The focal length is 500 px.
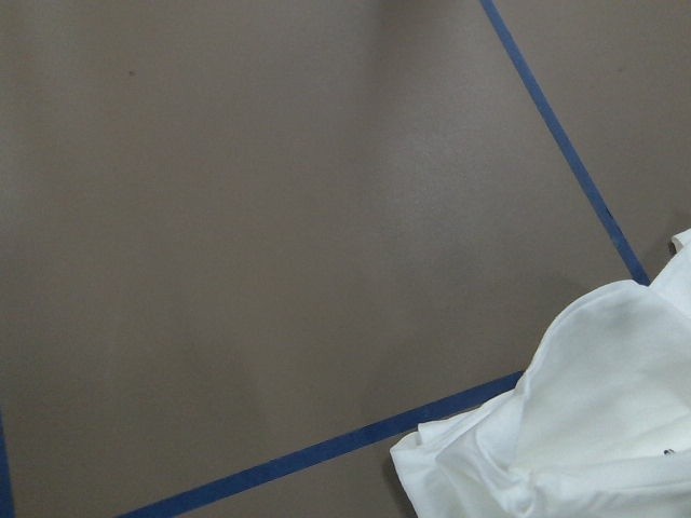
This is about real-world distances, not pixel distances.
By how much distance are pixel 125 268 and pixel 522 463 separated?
0.844 feet

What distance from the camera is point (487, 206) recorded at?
1.107 ft

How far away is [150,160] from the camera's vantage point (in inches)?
13.26

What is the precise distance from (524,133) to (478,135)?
33mm

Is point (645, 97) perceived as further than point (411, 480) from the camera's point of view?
Yes

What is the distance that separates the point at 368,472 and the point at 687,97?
14.11 inches

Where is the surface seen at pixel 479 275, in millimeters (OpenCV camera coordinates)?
(85, 9, 321)

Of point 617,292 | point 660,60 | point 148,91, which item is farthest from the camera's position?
point 660,60

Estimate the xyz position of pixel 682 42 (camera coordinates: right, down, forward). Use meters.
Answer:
(0.268, -0.175, 0.396)

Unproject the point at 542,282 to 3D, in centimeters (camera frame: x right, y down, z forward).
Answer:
(12.6, 1.3, 32.2)

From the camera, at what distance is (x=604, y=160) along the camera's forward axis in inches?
13.98

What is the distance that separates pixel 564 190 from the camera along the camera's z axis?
0.34 metres

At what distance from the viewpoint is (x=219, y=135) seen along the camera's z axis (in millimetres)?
345

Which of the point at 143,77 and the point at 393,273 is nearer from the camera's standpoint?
the point at 393,273

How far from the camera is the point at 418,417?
29.1cm

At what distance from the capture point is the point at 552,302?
318 mm

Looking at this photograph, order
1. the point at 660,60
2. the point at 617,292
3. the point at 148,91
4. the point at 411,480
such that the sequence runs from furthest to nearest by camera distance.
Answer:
the point at 660,60
the point at 148,91
the point at 617,292
the point at 411,480

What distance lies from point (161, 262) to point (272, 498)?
0.15 meters

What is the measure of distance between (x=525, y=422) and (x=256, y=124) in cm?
25.5

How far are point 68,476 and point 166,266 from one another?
0.418 ft

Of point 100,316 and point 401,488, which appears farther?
point 100,316

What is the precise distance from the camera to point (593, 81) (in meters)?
0.38

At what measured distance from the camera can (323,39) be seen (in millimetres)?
377
